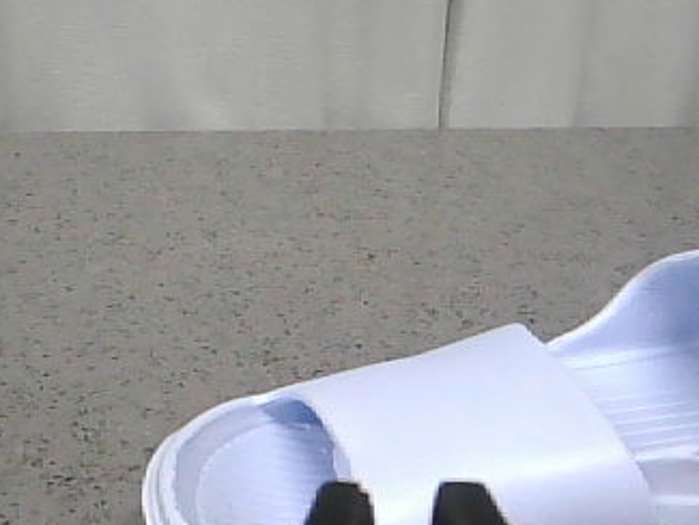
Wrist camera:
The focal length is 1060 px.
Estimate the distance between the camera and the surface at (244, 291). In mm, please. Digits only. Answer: 453
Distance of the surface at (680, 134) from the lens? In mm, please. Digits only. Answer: 685
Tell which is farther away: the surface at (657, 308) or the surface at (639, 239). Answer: surface at (639, 239)
